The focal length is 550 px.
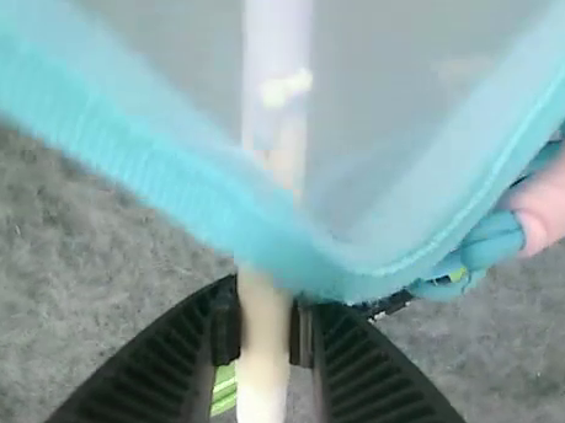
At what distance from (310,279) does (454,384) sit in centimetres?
12.5

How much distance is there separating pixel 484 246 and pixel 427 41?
0.059 meters

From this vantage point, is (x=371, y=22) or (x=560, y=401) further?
(x=560, y=401)

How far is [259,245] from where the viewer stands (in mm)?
97

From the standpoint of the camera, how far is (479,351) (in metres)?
0.198

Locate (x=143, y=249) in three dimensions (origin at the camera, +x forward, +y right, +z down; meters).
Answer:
(0.185, -0.046, 0.012)

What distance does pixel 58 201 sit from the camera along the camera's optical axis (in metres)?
0.178

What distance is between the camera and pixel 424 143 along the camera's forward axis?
0.159 m

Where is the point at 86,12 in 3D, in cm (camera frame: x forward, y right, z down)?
(14.6, -5.0, -5.1)

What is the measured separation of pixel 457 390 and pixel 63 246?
0.149 m

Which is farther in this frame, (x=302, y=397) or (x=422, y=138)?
(x=302, y=397)

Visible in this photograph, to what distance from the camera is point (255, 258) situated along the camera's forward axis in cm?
9.9

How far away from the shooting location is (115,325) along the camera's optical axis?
20.0 cm

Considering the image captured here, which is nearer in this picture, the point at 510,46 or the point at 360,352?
the point at 360,352

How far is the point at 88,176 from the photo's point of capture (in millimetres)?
174

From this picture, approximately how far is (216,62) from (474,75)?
0.232 feet

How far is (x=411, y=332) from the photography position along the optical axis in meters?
0.196
